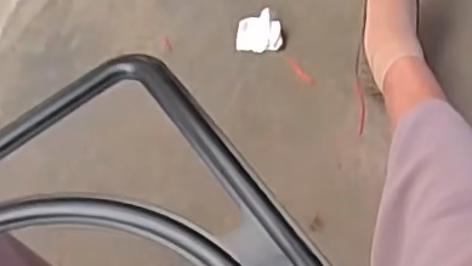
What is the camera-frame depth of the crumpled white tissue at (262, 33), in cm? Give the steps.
Edge pixels: (236, 35), (283, 35)
Real size across the line of sight ≈ 6.8 cm
Size in the image = 283 − 236 = 47 px
Focal length ≈ 700 px
Depth = focal length × real size ÷ size in the image = 700 × 6.8 ÷ 47 = 101.3 cm
